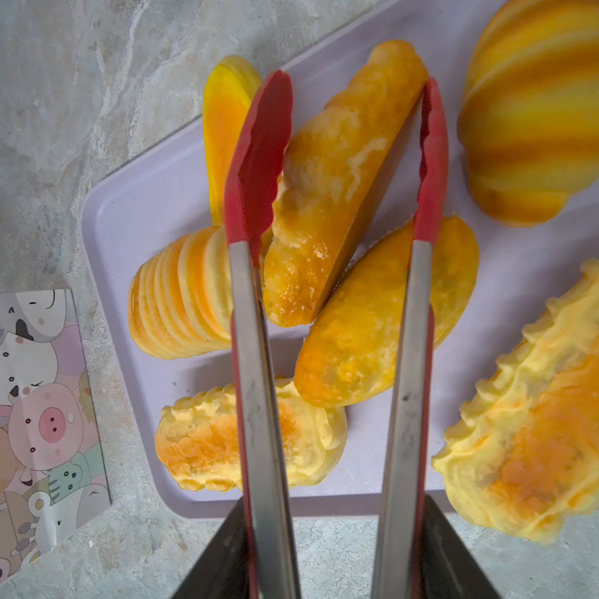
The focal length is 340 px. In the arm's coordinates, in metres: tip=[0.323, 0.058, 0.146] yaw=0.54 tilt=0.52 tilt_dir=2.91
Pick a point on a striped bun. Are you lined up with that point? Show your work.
Striped bun: pixel (546, 109)
Spot straight below the gripper: (329, 516)
Offset right in the image ~ 0.060 m
Offset up in the image ~ 0.124 m
Image right, in the arm's axes = (cos(yaw), sin(yaw)) = (cos(0.54), sin(0.54)) = (0.858, 0.514)
Image up, in the arm's axes = (-sin(yaw), cos(yaw)) = (-0.514, 0.858)
Move = offset right * image right + offset up * image up = 0.060 * (0.858, 0.514) + 0.124 * (-0.514, 0.858) = (-0.012, 0.137) m
New position = tip + move = (0.323, 0.058) + (-0.012, 0.137) = (0.311, 0.195) m
Length of the move = sqrt((-0.012)**2 + 0.137**2) = 0.138 m
Lined up (within 0.02 m)? 0.138 >= 0.02, so no
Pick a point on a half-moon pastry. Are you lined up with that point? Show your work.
Half-moon pastry: pixel (339, 182)
Spot straight below the gripper: (329, 516)
Offset right in the image ~ -0.017 m, after correcting for the viewing angle (in raw pixels, the point is right of the landing spot)
Offset up in the image ~ 0.099 m
Image right, in the arm's axes = (cos(yaw), sin(yaw)) = (cos(0.54), sin(0.54)) = (0.858, 0.514)
Image up, in the arm's axes = (-sin(yaw), cos(yaw)) = (-0.514, 0.858)
Move = offset right * image right + offset up * image up = -0.017 * (0.858, 0.514) + 0.099 * (-0.514, 0.858) = (-0.065, 0.076) m
New position = tip + move = (0.323, 0.058) + (-0.065, 0.076) = (0.258, 0.134) m
Length of the move = sqrt((-0.065)**2 + 0.076**2) = 0.100 m
Lined up (within 0.02 m)? 0.100 >= 0.02, so no
